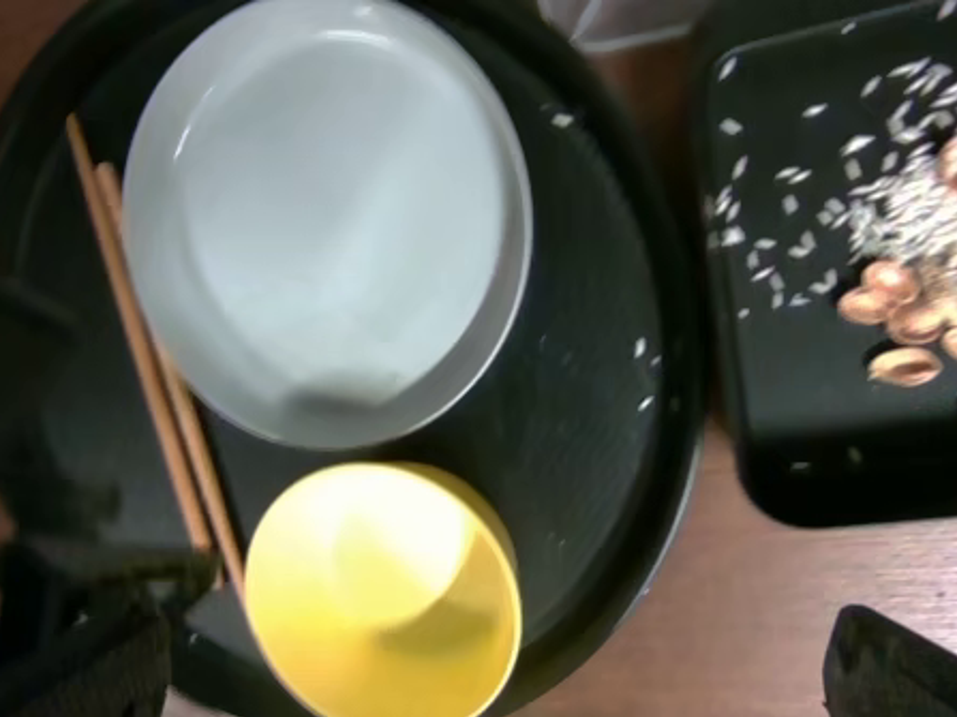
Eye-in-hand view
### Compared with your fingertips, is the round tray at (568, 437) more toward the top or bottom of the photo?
top

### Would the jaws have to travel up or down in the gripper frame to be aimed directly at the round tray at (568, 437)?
down

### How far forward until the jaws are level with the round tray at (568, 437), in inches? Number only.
8

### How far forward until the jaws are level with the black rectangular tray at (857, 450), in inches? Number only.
7

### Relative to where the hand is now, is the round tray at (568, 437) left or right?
right

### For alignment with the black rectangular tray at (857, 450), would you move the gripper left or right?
right

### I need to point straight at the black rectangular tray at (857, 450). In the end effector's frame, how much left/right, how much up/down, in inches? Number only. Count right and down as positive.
(6, 3)

